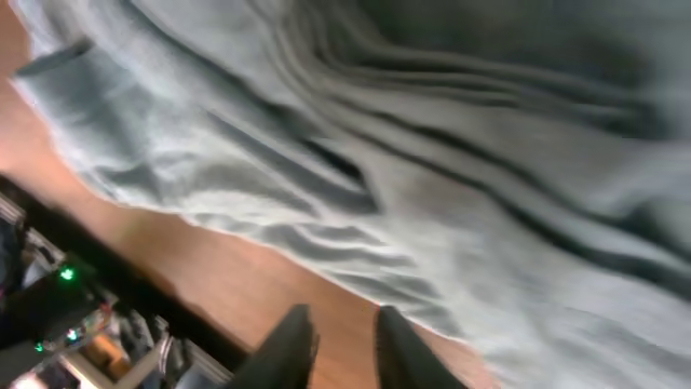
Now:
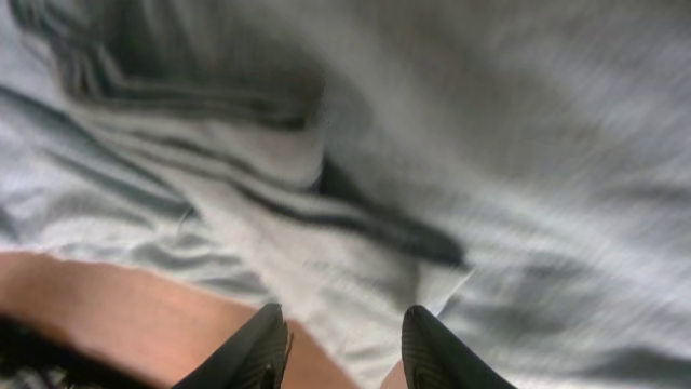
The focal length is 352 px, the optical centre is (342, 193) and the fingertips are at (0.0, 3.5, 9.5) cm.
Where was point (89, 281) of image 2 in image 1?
[208, 246]
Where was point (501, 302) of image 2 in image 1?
out of view
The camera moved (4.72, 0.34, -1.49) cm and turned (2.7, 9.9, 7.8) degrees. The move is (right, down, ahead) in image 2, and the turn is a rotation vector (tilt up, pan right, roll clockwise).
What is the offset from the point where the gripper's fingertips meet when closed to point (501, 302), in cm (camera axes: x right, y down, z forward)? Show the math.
In image 1: out of view, so can't triangulate
Depth by eye ≈ 13.3 cm
Right of the camera = (x - centre x) · depth / focal length = (501 - 342) · 13.3 / 352 = 6.0 cm
Down from the camera = (y - centre y) · depth / focal length = (302 - 193) · 13.3 / 352 = 4.1 cm
From the fingertips = (right, down, depth) - fingertips = (6.0, 4.1, 13.3) - (0.0, 3.5, 9.5) = (6.0, 0.6, 3.8) cm
Between the fingers? no
